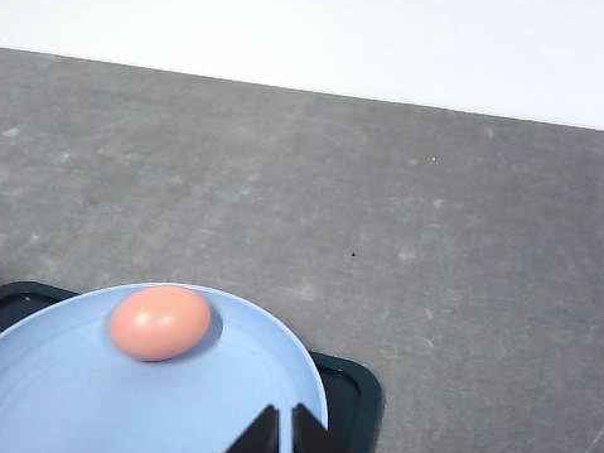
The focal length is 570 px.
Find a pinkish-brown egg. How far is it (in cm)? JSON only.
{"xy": [159, 323], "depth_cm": 32.0}
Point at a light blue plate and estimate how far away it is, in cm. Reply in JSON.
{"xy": [58, 443], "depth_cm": 30.1}
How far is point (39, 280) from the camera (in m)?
0.408
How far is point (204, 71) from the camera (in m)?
0.688
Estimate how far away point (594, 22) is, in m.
0.546
